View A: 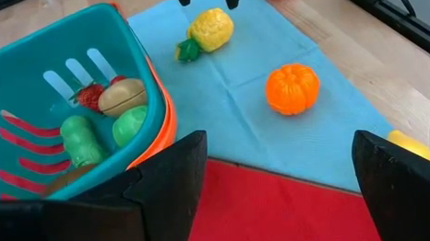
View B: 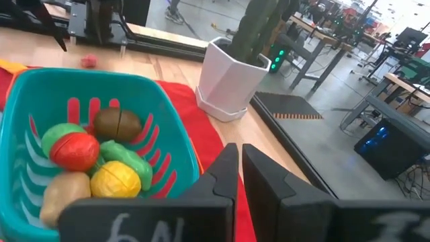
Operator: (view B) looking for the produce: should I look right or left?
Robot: left
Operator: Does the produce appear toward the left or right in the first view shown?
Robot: right
